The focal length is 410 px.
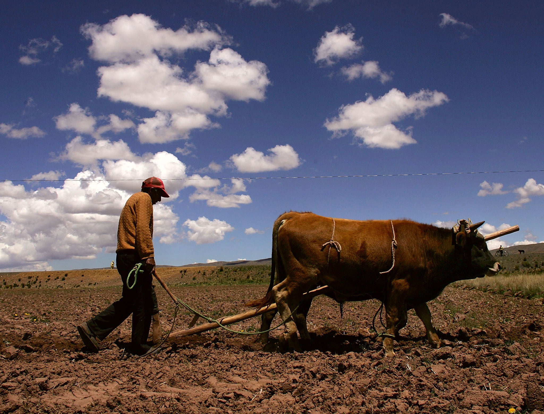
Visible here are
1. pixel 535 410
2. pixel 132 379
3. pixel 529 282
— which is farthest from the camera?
pixel 529 282

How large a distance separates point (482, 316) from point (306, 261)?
603cm

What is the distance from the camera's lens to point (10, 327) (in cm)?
777

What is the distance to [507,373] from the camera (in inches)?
171

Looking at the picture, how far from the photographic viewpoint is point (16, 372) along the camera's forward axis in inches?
179

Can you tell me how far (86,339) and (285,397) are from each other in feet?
10.3

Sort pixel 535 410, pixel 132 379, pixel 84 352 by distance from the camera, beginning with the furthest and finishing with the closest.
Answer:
pixel 84 352
pixel 132 379
pixel 535 410

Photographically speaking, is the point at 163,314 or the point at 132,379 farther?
the point at 163,314

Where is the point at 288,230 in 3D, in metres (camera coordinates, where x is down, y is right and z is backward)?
(0.36, 0.26, -6.36)

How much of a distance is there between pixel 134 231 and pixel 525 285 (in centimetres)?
1545

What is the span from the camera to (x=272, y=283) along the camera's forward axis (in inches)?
278

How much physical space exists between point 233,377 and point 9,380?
231cm

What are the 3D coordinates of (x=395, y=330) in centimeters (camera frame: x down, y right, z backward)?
(182, 182, -607)

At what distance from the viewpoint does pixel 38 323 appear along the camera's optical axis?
869cm

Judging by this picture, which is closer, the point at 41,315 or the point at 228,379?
the point at 228,379

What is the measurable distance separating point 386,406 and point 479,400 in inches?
33.5

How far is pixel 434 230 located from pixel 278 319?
13.0ft

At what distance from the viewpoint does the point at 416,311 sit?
22.3ft

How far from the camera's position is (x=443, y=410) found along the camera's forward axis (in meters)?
3.62

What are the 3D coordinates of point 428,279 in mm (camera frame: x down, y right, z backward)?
(1167, 2501, -6594)

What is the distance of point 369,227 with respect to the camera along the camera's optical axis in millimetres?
6438

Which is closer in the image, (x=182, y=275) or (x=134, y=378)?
(x=134, y=378)

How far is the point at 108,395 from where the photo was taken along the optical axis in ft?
13.1
